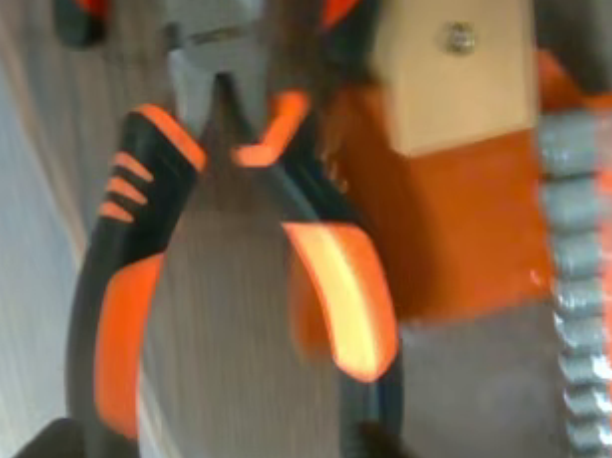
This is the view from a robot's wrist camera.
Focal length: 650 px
Input: Is the spot at pixel x=26, y=54 farther from the camera than the spot at pixel x=14, y=391, or is it the other way around?
Output: The spot at pixel x=14, y=391.
Input: Is the spot at pixel x=256, y=413 at a shallower depth than the spot at pixel x=413, y=192? True or false?
Output: False.
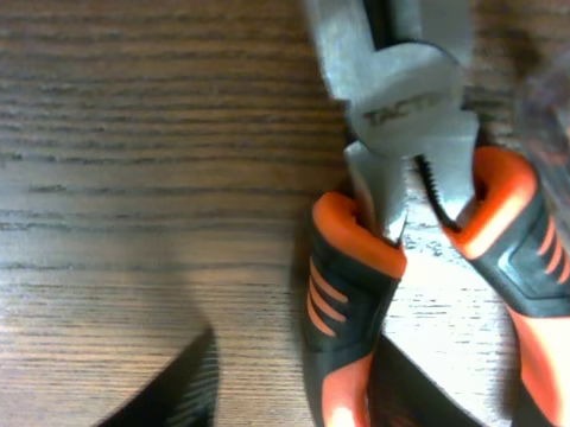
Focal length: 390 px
Input: Is the spot at pixel x=548, y=290 farther from the camera than the spot at pixel x=0, y=336, or is it the other way around?
Output: The spot at pixel x=0, y=336.
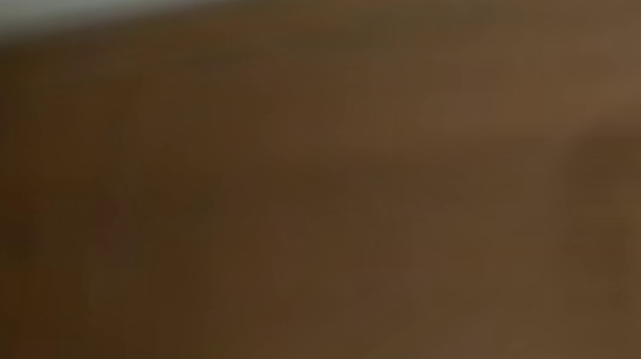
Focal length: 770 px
Input: Is the spot at pixel x=502, y=346 farther from the camera than the spot at pixel x=183, y=310, or is it the other way around?
Output: The spot at pixel x=183, y=310.
